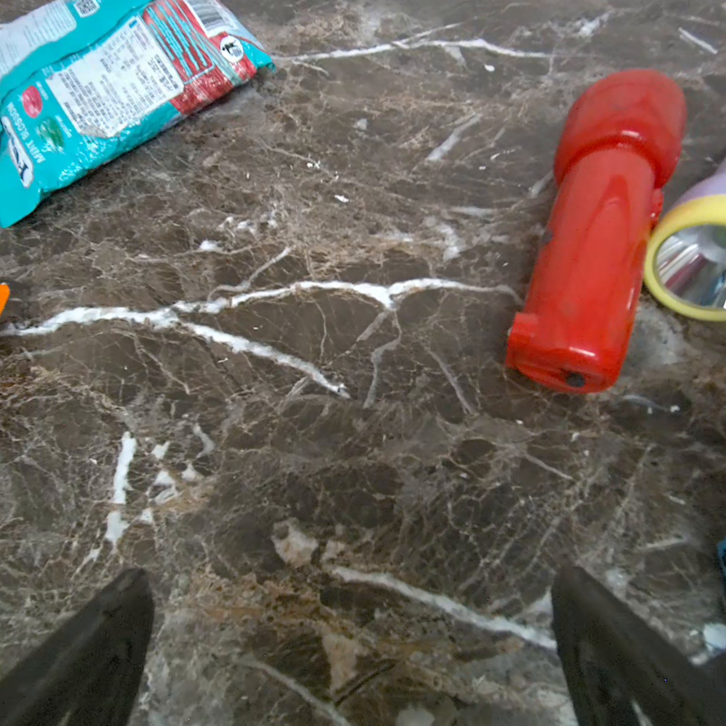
How far is it from the fingertips to the red flashlight at (619, 147) in cm? -> 17.7cm.
how much to move the arm left or right and up or down so it lines up with the teal snack packet at (91, 74)
Measure in cm. -> 13.8cm left, 11.8cm up.
Along the gripper's pointing direction, how far is the fingertip plane from the teal snack packet at (91, 74) in cm? -> 19.6cm.
